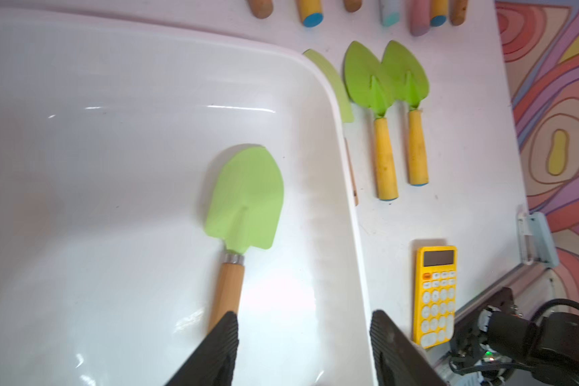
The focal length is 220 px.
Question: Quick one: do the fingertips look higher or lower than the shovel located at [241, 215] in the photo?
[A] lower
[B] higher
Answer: A

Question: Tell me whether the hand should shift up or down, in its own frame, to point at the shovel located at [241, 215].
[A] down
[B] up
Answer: A

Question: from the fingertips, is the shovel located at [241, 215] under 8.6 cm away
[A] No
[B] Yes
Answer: A

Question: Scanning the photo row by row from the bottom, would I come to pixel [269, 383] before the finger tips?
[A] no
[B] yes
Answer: B

